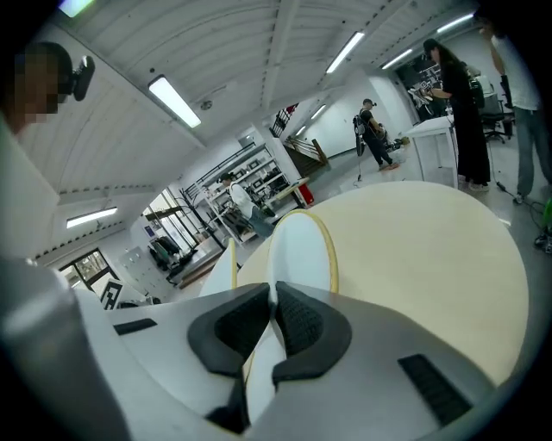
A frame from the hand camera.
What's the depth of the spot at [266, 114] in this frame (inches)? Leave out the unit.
124.4

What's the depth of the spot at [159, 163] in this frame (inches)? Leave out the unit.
99.4

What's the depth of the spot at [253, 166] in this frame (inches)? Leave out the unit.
123.2

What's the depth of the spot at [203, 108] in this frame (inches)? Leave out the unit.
61.1

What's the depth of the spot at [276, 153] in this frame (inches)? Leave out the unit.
136.0

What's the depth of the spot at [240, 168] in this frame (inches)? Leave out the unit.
123.2

